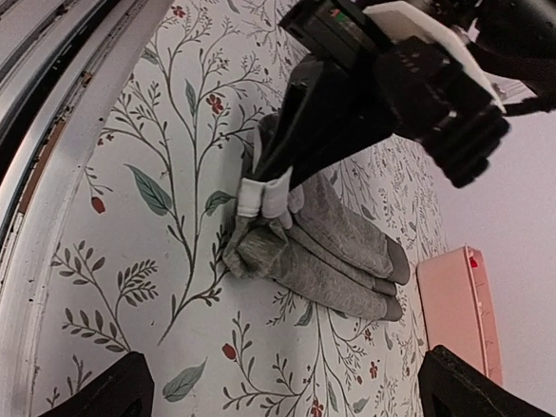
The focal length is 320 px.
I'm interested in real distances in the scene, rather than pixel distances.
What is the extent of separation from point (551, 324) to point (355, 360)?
20.14 inches

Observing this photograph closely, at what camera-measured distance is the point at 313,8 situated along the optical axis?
4.72 inches

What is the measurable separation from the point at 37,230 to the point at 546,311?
2.459 ft

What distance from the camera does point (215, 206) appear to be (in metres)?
0.195

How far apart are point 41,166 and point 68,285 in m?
0.058

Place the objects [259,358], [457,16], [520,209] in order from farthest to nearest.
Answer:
[520,209] > [259,358] > [457,16]

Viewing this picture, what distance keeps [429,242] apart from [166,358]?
1.726 ft

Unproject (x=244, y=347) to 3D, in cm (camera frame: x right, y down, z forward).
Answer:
(-1.9, 8.1, 17.6)

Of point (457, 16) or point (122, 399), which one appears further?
point (457, 16)

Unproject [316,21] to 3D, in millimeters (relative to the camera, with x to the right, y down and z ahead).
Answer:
(16, -79, 120)

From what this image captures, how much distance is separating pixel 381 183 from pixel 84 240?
15.32 inches

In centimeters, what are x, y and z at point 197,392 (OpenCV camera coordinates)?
(-4.1, 9.4, 14.3)

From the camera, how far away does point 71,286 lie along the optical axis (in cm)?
11.6

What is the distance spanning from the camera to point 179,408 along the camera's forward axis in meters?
0.132

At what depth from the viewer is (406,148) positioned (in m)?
0.630

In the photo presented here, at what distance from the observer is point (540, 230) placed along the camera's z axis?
20.78 inches

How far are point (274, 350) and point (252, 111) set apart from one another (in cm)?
18.2

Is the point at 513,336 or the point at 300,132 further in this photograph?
the point at 513,336

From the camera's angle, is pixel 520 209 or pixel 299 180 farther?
pixel 520 209

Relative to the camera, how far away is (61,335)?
105mm

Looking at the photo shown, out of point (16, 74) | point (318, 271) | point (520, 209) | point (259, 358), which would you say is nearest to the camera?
point (16, 74)

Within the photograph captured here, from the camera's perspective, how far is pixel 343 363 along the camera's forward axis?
242mm

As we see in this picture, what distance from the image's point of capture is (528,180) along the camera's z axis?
577 millimetres
